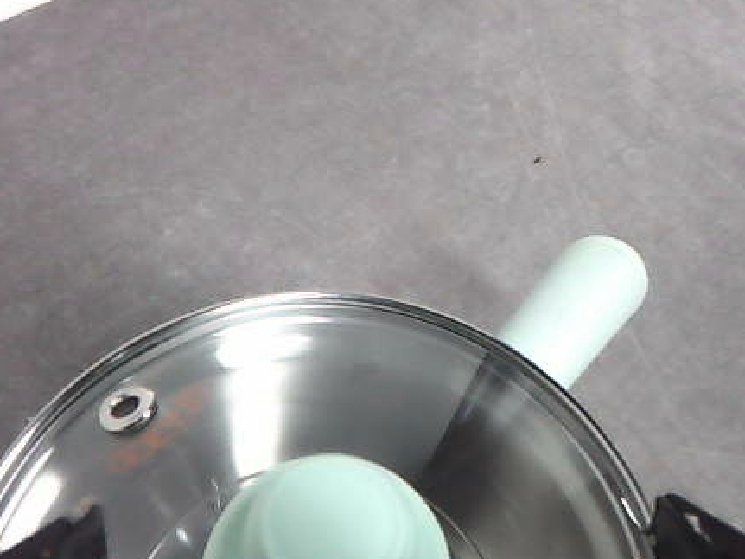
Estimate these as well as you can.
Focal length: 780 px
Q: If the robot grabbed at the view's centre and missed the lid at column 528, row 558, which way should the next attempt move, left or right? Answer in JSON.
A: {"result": "right"}
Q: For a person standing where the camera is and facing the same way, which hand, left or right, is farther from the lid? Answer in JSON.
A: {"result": "left"}
